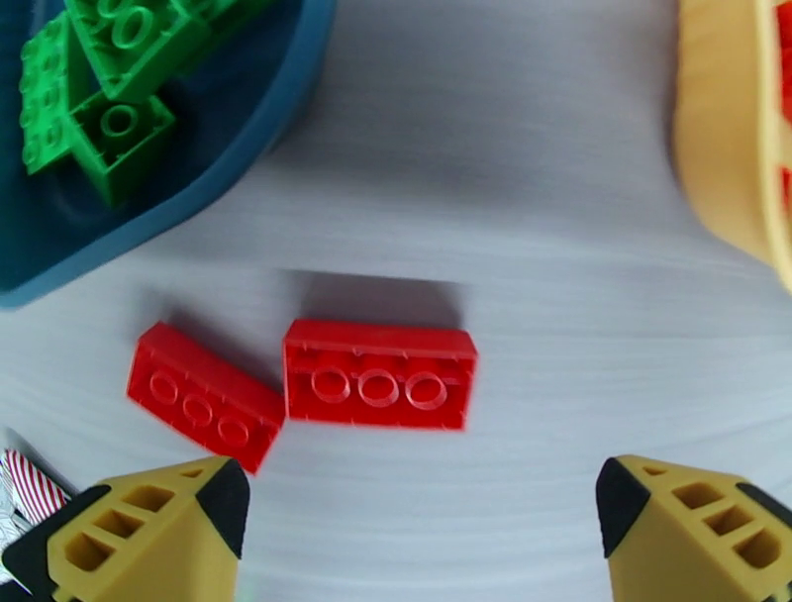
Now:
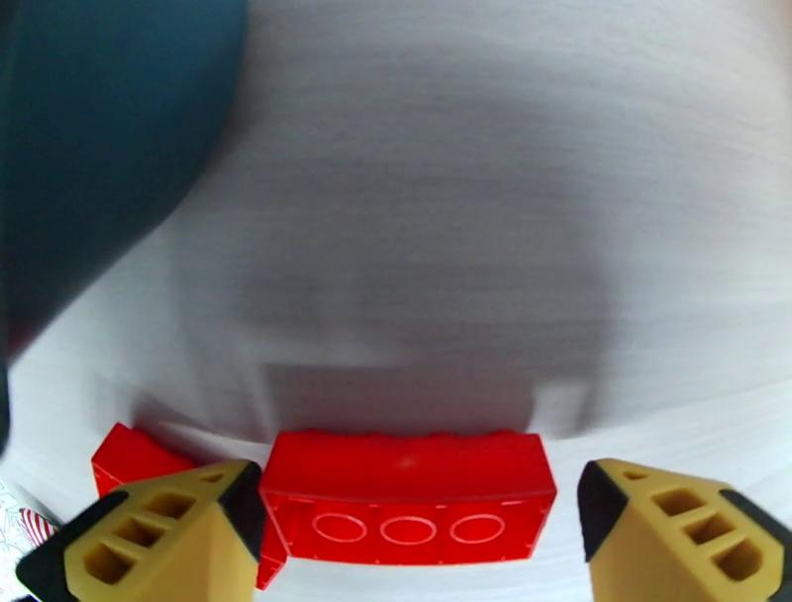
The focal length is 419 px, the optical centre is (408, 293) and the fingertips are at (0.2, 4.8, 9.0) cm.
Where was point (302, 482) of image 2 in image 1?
[311, 333]
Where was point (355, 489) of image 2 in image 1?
[347, 340]
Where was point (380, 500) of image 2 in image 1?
[359, 348]
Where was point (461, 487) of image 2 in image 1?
[416, 345]
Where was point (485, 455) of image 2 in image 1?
[429, 336]
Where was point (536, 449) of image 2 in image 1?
[464, 338]
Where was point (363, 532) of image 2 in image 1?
[346, 389]
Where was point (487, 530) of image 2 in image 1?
[433, 394]
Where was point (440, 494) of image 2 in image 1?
[402, 347]
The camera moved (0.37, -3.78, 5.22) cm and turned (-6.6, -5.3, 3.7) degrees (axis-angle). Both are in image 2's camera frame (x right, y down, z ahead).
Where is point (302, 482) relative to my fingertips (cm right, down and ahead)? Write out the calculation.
Same point in image 1: (311, 333)
Lens distortion: too large to triangulate
Depth ≈ 7.7 cm
Right of the camera ≈ -2.2 cm
Down from the camera ≈ 3.9 cm
From the fingertips = (right, down, depth) - fingertips = (-2.2, 3.9, 7.7) - (0.2, 4.8, 9.0) = (-2.4, -0.9, -1.3) cm
Would the fingertips close on that exact spot? maybe
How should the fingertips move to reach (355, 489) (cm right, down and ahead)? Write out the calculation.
Same point in image 1: (347, 340)
Lens distortion: too large to triangulate
Depth ≈ 7.7 cm
Right of the camera ≈ -1.1 cm
Down from the camera ≈ 4.0 cm
From the fingertips = (right, down, depth) - fingertips = (-1.1, 4.0, 7.7) - (0.2, 4.8, 9.0) = (-1.3, -0.8, -1.3) cm
Would the fingertips close on that exact spot? maybe
